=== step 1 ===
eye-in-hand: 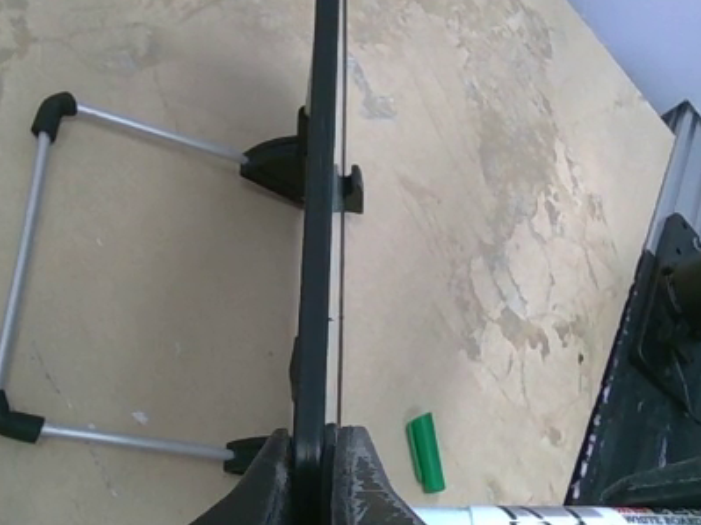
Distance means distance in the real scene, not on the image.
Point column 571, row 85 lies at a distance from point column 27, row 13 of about 18.7 in.
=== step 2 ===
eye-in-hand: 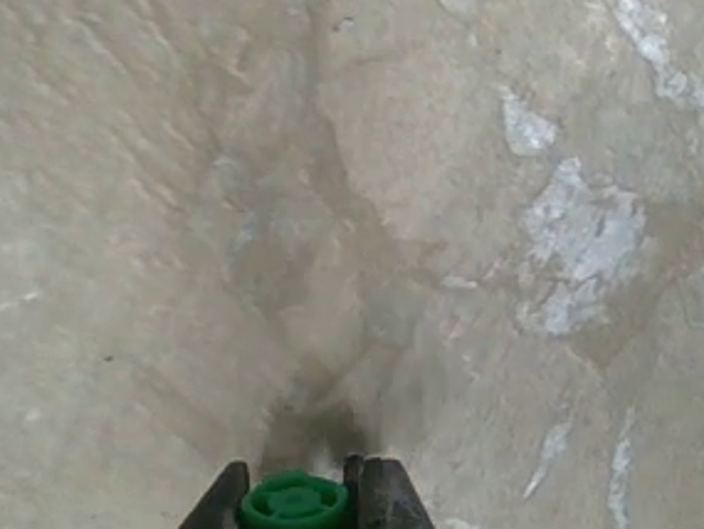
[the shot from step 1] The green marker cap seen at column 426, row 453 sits 15.4 in from the camera.
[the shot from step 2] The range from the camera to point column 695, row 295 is 6.0 in.
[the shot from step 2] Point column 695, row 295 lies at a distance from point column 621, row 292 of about 0.4 in.
